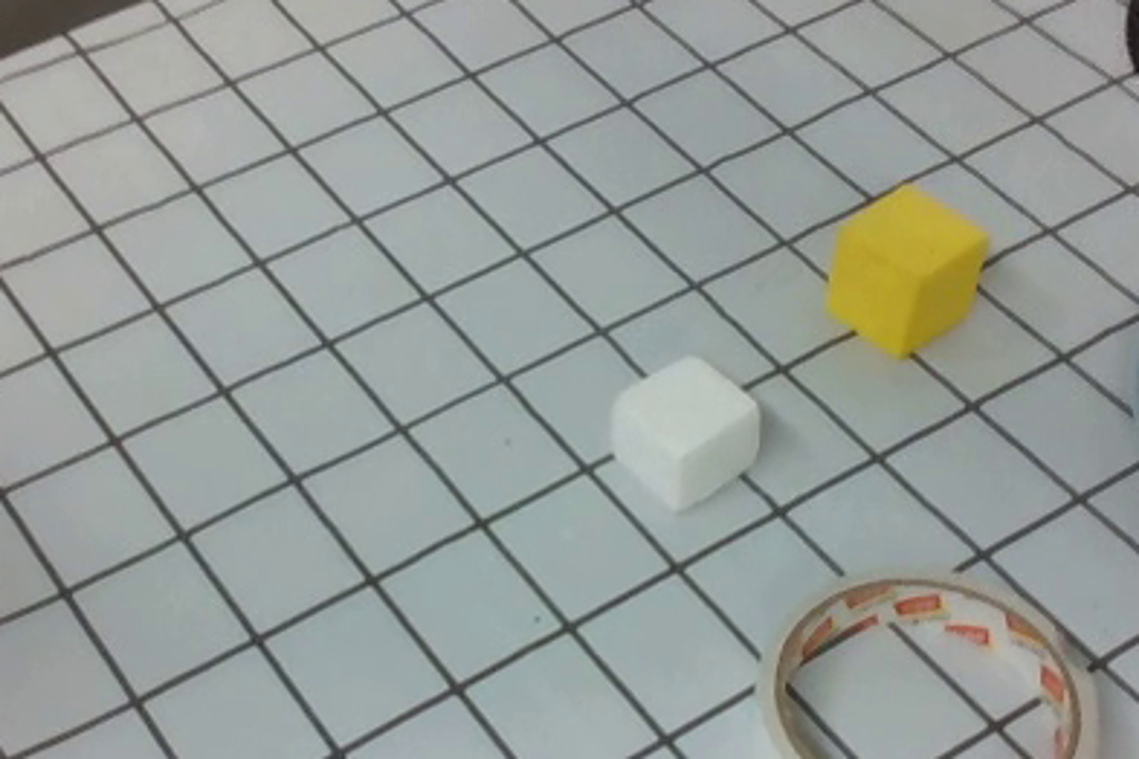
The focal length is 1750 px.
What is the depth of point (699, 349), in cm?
58.8
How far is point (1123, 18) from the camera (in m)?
0.694
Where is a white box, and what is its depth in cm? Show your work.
Position in the image: (682, 424)
Edges: (639, 382), (733, 477)
Apparent span = √((733 - 639)² + (477 - 382)²) = 134 px
Physical span ≈ 4.1 cm
Depth = focal length · physical span / apparent span = 1750 · 4.1 / 134 = 53.5 cm
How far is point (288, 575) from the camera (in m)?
0.532
